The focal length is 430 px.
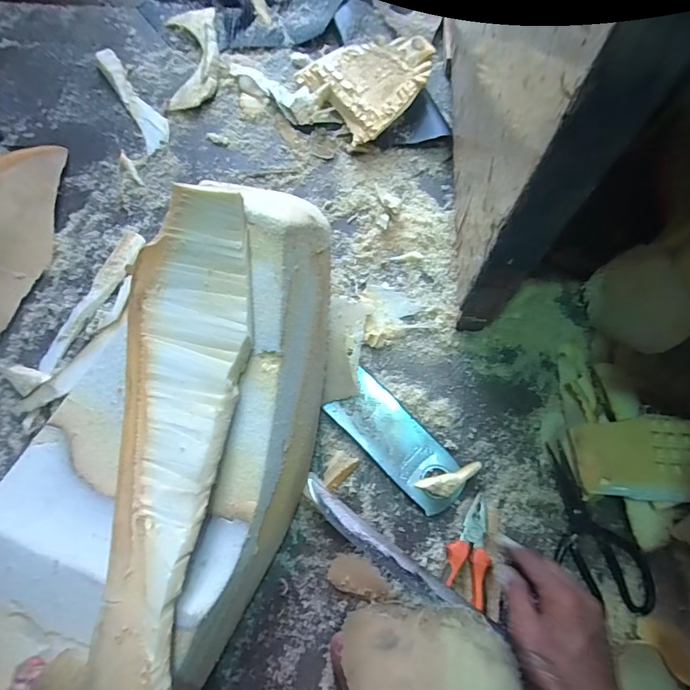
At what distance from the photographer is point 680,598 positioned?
485 millimetres

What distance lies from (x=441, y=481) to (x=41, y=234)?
62.5 centimetres

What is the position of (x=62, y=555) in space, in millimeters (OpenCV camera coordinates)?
(-242, 180, 371)

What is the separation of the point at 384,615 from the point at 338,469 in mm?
159

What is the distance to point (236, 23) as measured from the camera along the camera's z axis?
0.744 metres

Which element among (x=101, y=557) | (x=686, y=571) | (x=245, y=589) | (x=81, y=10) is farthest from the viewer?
(x=81, y=10)

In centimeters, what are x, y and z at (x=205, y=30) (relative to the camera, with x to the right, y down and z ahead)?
(-23.1, -51.9, 71.5)

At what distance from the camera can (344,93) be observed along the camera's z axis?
0.660 m

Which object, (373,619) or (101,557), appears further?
(373,619)

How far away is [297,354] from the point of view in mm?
446

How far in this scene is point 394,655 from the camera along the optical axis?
437 millimetres

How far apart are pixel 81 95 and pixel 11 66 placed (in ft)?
0.426

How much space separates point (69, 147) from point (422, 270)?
0.572 m

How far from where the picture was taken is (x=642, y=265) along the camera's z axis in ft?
1.756

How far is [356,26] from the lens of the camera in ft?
2.375

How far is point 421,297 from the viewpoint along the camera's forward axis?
1.984 feet

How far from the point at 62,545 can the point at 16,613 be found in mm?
61

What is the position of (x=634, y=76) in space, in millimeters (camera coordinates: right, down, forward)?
(170, -158, 255)

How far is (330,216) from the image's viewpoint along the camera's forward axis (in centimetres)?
64.4

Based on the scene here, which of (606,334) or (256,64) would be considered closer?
(606,334)

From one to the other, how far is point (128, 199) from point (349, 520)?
0.548 metres

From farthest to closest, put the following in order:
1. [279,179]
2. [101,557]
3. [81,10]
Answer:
[81,10] → [279,179] → [101,557]

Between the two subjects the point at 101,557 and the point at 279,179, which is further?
the point at 279,179
